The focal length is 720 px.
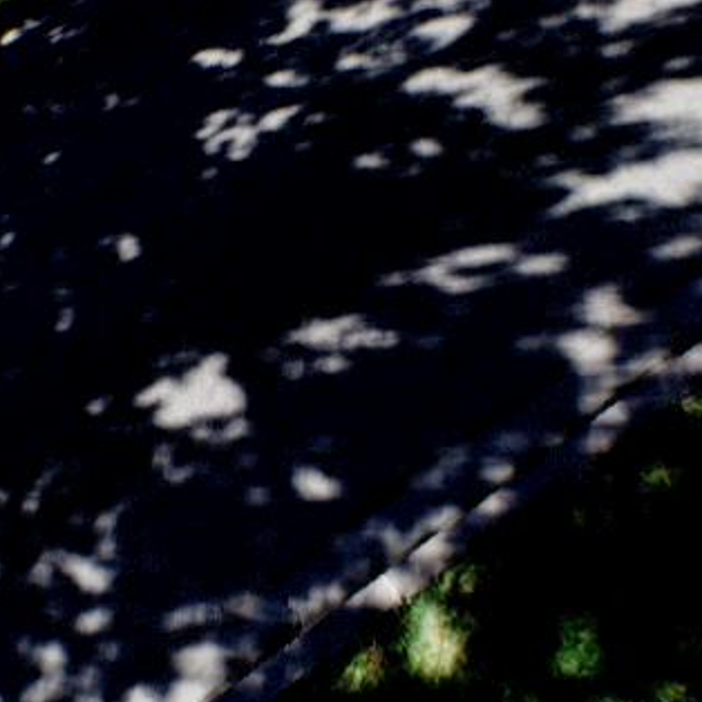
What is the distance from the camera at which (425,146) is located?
5027mm

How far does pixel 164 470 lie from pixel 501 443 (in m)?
2.01

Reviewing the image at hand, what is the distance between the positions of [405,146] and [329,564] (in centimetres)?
291

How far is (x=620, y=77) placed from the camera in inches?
188

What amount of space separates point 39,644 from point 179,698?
1.02 m

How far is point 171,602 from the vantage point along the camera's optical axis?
3.90 m

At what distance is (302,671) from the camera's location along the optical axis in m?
3.40

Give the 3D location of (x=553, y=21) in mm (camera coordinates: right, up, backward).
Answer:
(1381, 2332, -5236)

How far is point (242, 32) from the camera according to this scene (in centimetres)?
661

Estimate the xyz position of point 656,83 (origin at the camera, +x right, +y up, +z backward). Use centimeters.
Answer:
(182, 164, -465)

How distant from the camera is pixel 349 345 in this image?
439 centimetres

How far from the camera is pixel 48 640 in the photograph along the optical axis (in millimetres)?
4014

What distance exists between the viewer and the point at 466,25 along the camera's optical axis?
553 centimetres

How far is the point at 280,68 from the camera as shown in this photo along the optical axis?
609cm

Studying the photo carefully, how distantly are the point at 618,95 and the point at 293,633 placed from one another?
3.73 metres

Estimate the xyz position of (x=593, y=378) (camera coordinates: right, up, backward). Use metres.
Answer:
(1.17, -0.13, -3.83)

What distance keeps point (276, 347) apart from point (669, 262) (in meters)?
2.23

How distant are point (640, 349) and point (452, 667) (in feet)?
5.87
